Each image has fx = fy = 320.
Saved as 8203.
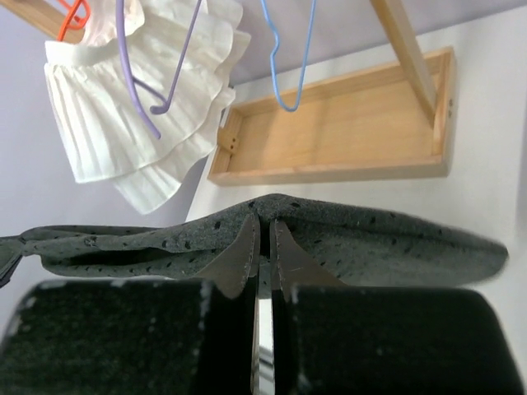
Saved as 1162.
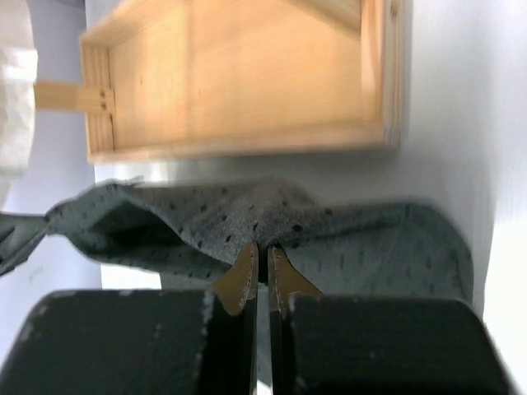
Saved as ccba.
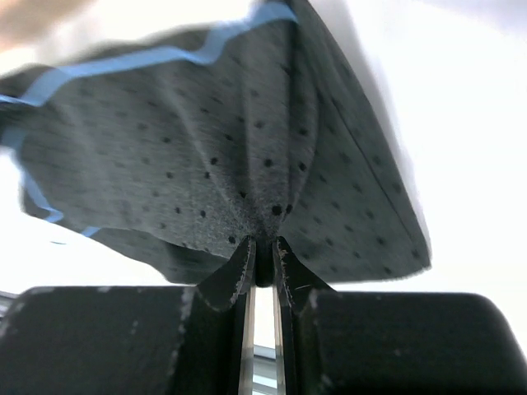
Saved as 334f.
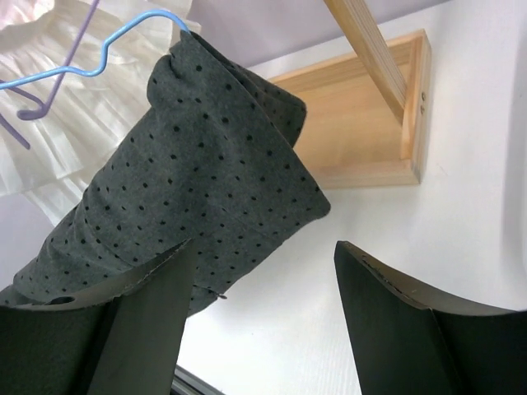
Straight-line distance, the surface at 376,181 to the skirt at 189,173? 31.1 cm
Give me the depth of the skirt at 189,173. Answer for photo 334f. 25.9 cm
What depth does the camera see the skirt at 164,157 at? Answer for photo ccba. 26.7 cm
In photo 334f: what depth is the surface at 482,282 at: 37.2 cm
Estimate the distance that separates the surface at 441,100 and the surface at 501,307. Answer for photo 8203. 34.6 cm
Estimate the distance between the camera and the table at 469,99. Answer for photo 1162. 25.7 cm
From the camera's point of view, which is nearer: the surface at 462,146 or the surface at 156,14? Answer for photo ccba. the surface at 462,146
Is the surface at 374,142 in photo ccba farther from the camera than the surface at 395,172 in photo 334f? no
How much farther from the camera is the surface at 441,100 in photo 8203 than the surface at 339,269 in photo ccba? 32.0 cm
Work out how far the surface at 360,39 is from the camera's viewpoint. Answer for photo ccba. 22.0 cm
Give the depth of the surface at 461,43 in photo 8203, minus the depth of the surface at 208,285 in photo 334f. 32.3 cm
